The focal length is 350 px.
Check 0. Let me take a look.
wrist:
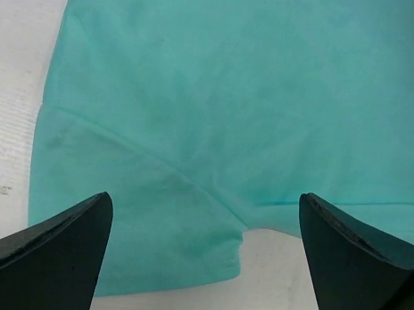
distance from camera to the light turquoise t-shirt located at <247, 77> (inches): 12.9
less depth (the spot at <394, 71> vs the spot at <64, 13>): spot at <64, 13>
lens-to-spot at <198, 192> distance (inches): 11.6
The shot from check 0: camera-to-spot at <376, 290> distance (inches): 3.0
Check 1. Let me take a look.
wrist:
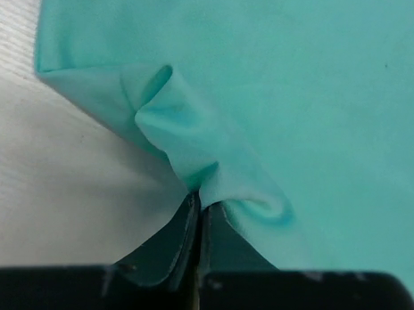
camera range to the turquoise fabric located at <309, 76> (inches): 8.5
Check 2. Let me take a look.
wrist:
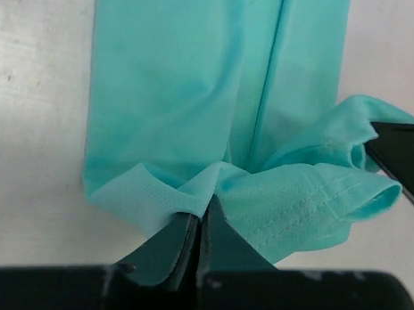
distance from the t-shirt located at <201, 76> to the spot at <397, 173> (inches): 5.7
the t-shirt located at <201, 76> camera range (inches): 10.1
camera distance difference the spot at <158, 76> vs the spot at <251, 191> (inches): 3.6
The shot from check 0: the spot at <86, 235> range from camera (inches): 4.9
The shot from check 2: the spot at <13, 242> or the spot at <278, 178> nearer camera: spot at <278, 178>
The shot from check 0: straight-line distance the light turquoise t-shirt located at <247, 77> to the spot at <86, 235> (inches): 9.5
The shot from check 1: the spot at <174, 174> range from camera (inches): 7.7
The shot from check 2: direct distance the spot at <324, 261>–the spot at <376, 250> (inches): 3.7
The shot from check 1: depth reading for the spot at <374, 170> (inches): 9.7
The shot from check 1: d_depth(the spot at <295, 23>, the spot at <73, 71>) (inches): 1.7
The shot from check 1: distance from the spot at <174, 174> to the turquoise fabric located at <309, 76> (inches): 4.0
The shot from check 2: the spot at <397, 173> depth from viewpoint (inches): 7.6
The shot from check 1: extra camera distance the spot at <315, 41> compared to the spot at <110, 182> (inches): 1.2
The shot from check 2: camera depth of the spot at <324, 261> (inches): 14.4
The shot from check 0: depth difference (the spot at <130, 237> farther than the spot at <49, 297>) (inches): 6.8
